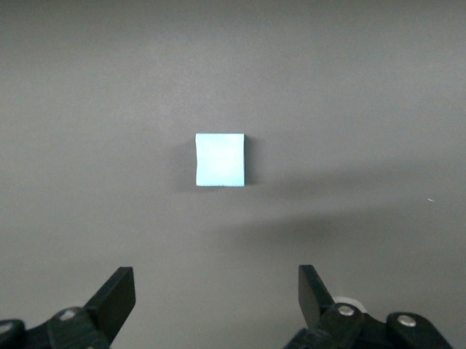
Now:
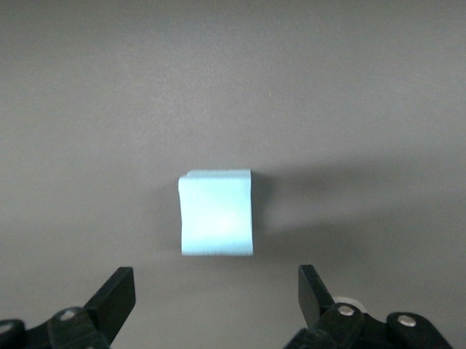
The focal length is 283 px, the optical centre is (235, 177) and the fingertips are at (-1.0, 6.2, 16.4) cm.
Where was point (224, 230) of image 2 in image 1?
[225, 170]
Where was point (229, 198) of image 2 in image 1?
[229, 150]
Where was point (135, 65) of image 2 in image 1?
[163, 56]
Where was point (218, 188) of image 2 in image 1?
[222, 141]
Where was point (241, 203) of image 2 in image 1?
[237, 151]
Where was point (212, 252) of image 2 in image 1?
[216, 185]
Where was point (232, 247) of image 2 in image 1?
[230, 182]
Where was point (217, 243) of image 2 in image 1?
[220, 179]
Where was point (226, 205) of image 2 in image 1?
[227, 153]
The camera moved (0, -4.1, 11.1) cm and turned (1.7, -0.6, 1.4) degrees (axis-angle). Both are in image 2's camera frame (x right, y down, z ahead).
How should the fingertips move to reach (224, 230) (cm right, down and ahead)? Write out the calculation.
Match in image 1: (225, 170)
Lens distortion: small
With the camera's turn undone = (225, 170) rotated by (-1.7, 0.6, -1.4) degrees = (228, 179)
Disparity in y = 179 - 230 = -51 px
Pixels from centre = 179 - 177 = 2 px
Depth = (focal length * move down - pixels from centre * move ahead) / disparity = (283 * (-4.1) - 2 * 11.1) / (-51) = (-1160.3 - 22.2) / (-51) = -1182.5 / (-51) = 23.2 cm
Right of the camera = (x - centre x) * depth / focal length = (224 - 235) * 23.2 / 283 = -0.9 cm
Down from the camera = (y - centre y) * depth / focal length = (230 - 177) * 23.2 / 283 = 4.3 cm
From the fingertips = (right, down, depth) - fingertips = (-0.9, 4.3, 23.2) - (-1.0, 6.2, 16.4) = (0.1, -1.9, 6.8) cm
Between the fingers? no
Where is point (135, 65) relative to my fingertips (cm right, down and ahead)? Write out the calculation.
Match in image 1: (163, 56)
Lens distortion: small
With the camera's turn undone = (163, 56) rotated by (-1.7, 0.6, -1.4) degrees = (164, 68)
Disparity in x = 164 - 135 = 29 px
Pixels from centre = 164 - 235 = -71 px
Depth = (focal length * move right - pixels from centre * move ahead) / disparity = (283 * 0 - (-71) * 11.1) / 29 = (0 - (-788.1)) / 29 = 788.1 / 29 = 27.2 cm
Right of the camera: about -9.7 cm
Down from the camera: about -10.9 cm
From the fingertips = (right, down, depth) - fingertips = (-9.7, -10.9, 27.2) - (-1.0, 6.2, 16.4) = (-8.7, -17.1, 10.8) cm
Between the fingers? no
